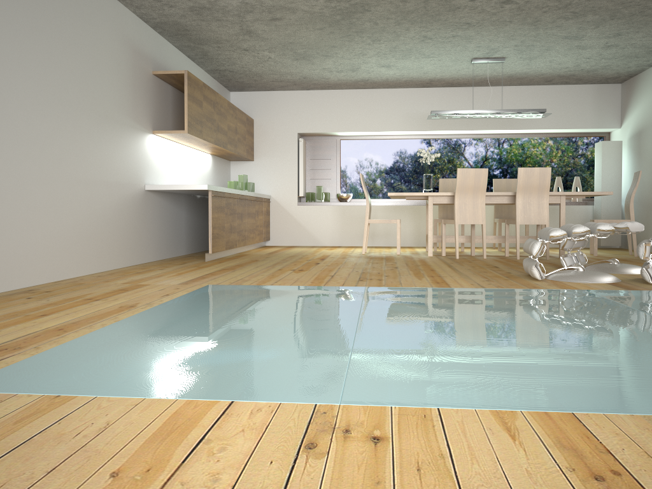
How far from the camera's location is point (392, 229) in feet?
28.8

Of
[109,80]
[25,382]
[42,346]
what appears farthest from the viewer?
[109,80]

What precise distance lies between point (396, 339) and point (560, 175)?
25.0 feet

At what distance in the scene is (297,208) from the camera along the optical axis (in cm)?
893

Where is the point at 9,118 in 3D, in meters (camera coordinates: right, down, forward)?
(-2.05, -0.71, 3.66)

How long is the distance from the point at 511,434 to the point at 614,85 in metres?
8.53

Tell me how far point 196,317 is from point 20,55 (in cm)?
237

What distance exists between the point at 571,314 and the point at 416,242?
5.97 m

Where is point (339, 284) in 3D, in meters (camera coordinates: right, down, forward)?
(0.09, 0.40, 3.98)

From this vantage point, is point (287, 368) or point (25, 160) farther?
point (25, 160)

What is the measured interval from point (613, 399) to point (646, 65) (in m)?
7.25

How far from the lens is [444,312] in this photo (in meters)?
2.87

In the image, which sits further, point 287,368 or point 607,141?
point 607,141

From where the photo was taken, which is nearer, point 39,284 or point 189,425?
point 189,425

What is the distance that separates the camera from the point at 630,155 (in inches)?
318

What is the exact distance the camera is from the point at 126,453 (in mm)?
1170

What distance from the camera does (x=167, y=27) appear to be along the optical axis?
590cm

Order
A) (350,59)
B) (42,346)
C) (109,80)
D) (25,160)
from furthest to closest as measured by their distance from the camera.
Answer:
(350,59) > (109,80) > (25,160) > (42,346)

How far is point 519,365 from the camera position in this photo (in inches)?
72.9

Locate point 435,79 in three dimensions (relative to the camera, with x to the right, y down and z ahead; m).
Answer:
(1.58, -2.14, 8.14)

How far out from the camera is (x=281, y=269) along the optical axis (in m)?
5.15

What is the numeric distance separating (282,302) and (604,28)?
192 inches

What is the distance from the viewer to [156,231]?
607cm
